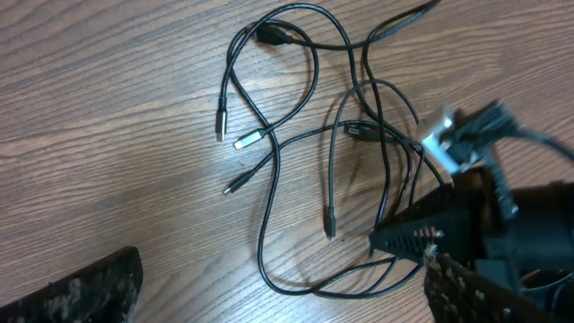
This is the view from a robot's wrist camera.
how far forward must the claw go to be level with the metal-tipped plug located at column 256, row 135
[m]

approximately 0.210 meters

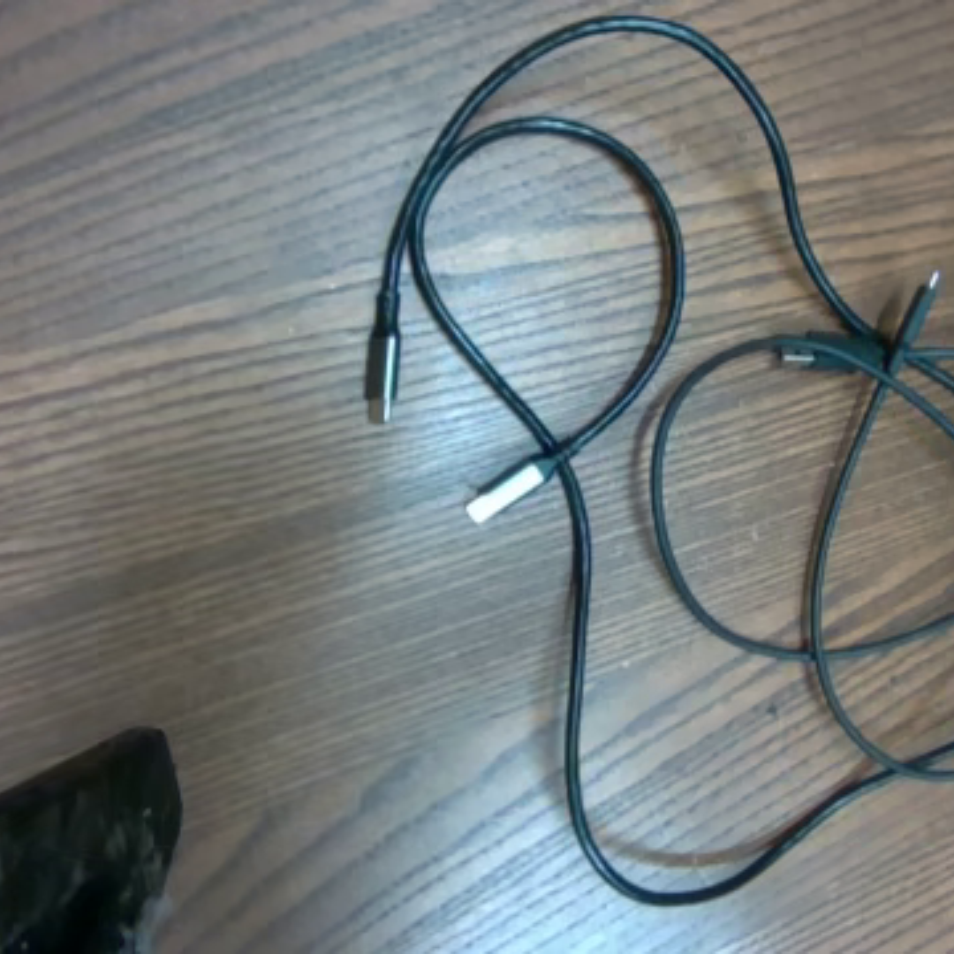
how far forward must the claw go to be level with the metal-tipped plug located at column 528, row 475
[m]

approximately 0.197 meters

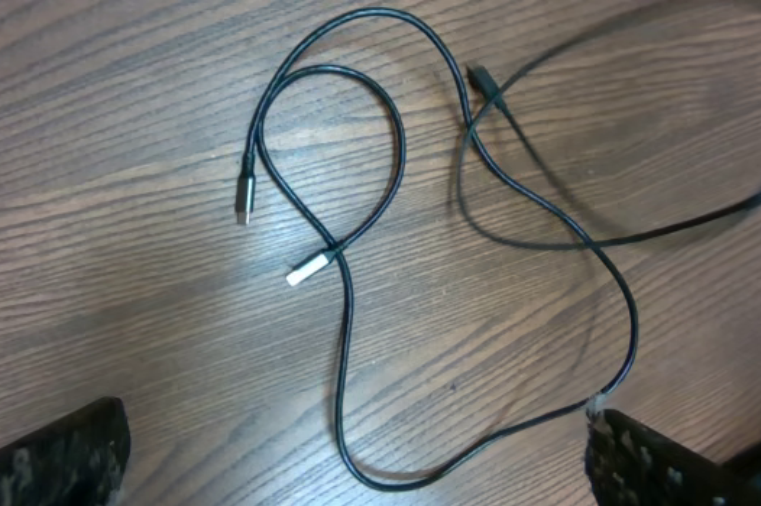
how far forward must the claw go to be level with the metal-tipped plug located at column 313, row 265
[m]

approximately 0.195 meters

